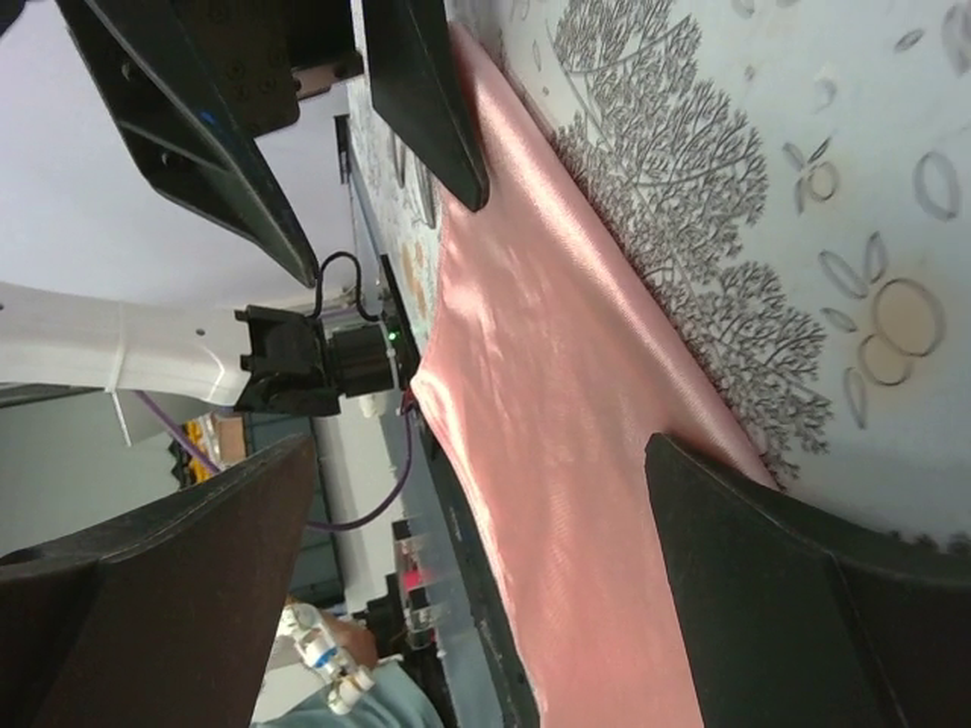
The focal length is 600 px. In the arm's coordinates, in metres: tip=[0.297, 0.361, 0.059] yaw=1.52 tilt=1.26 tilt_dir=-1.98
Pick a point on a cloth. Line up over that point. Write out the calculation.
Cloth: pixel (554, 364)
Spot straight below the gripper: (629, 415)
Offset right in the picture ≈ -0.048 m
Offset up in the picture ≈ -0.009 m, ignoring height (the point only appears above the landing spot because of the viewpoint)
Picture right, in the arm's axes = (cos(yaw), sin(yaw)) = (cos(1.52), sin(1.52)) = (0.051, 0.999)
Picture up, in the arm's axes = (-sin(yaw), cos(yaw)) = (-0.999, 0.051)
Move = offset right * picture right + offset up * picture up = -0.048 * (0.051, 0.999) + (-0.009) * (-0.999, 0.051) = (0.007, -0.048) m
Goal = tip + move = (0.297, 0.361) + (0.007, -0.048) = (0.304, 0.313) m
Length of the move = sqrt(0.007^2 + (-0.048)^2) = 0.049 m
Lined up to begin with (within 0.02 m)? 0.049 >= 0.02, so no
